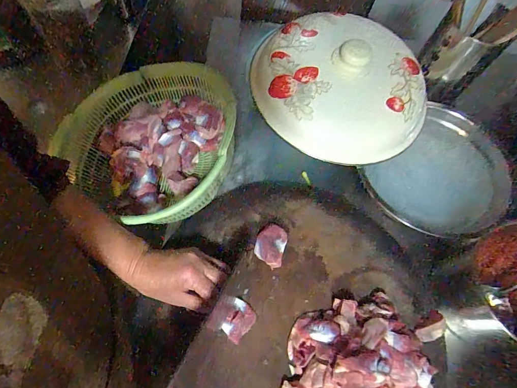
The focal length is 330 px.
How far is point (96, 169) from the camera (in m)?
0.458
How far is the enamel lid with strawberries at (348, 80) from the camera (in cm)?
49.0
